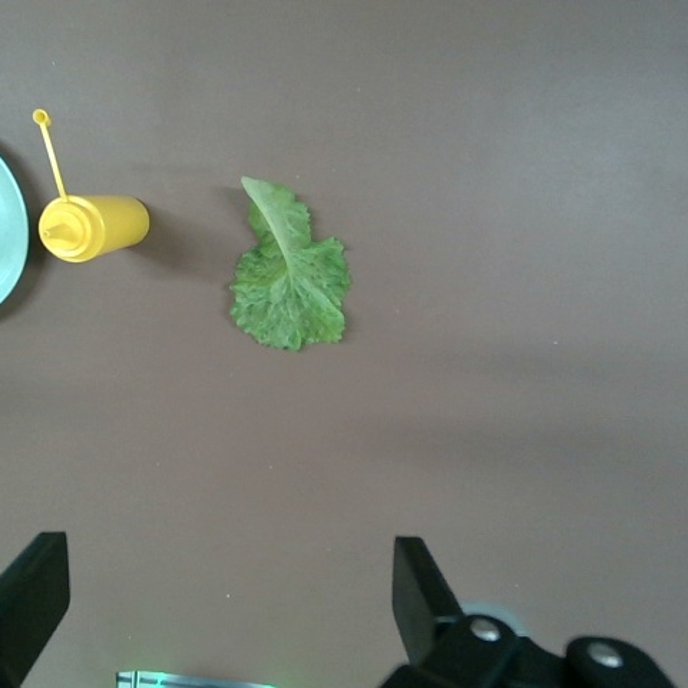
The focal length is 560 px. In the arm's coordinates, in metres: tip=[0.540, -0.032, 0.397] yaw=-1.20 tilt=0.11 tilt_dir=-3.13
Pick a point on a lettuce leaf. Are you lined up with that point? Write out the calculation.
Lettuce leaf: pixel (290, 275)
Going straight down, the gripper lands at: (273, 320)
Error right in the image ~ 0.016 m
Error up in the image ~ 0.045 m
Image right, in the arm's axes = (cos(yaw), sin(yaw)) = (cos(-1.20), sin(-1.20)) = (0.362, -0.932)
Image up, in the arm's axes = (-sin(yaw), cos(yaw)) = (0.932, 0.362)
Move = error right * image right + error up * image up = 0.016 * (0.362, -0.932) + 0.045 * (0.932, 0.362) = (0.048, 0.001) m
Target = tip + move = (0.540, -0.032) + (0.048, 0.001) = (0.588, -0.031) m
Length of the move = sqrt(0.048**2 + 0.001**2) = 0.048 m
Lined up (within 0.02 m)? 0.048 >= 0.02, so no
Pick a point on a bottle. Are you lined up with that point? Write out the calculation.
Bottle: pixel (95, 227)
Going straight down, the gripper lands at: (273, 320)
Error right in the image ~ -0.124 m
Error up in the image ~ 0.091 m
Image right, in the arm's axes = (cos(yaw), sin(yaw)) = (cos(-1.20), sin(-1.20)) = (0.362, -0.932)
Image up, in the arm's axes = (-sin(yaw), cos(yaw)) = (0.932, 0.362)
Move = error right * image right + error up * image up = -0.124 * (0.362, -0.932) + 0.091 * (0.932, 0.362) = (0.040, 0.149) m
Target = tip + move = (0.540, -0.032) + (0.040, 0.149) = (0.580, 0.117) m
Length of the move = sqrt(0.040**2 + 0.149**2) = 0.154 m
Lined up (within 0.02 m)? 0.154 >= 0.02, so no
